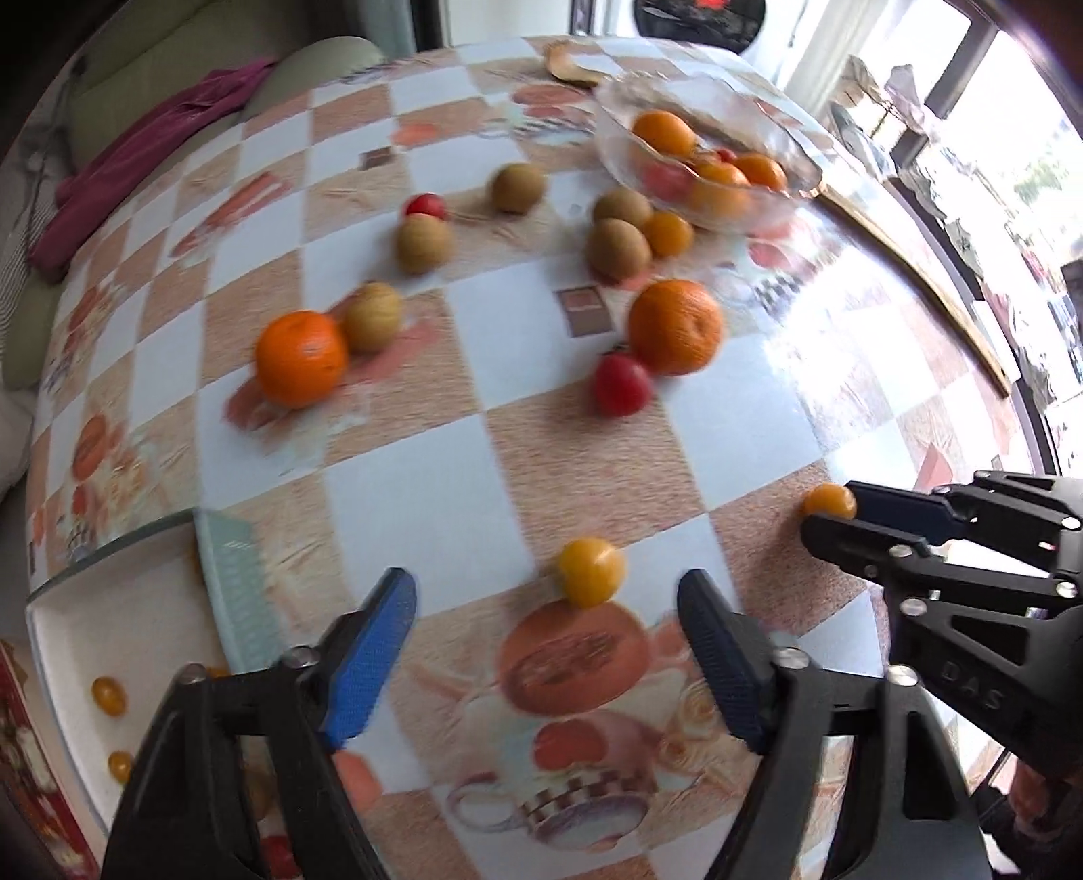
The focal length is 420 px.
Would you mind estimating how wide the small yellow tomato at (591, 570) is (meters)? Reply in plain English.
The small yellow tomato at (591, 570): about 0.022 m.
From this vantage point, how far off is the red tomato at (425, 205) (meters)? Reply in plain English.
Roughly 0.159 m.
Give the depth of the small yellow tomato at (591, 570) relative to the camera. [meters] Reply in plain English.
It's roughly 0.123 m from the lens.
What is the direct line distance between the red tomato at (425, 205) and the small yellow tomato at (591, 570) (meters)? Reply in plain English.
I'd say 0.168 m.
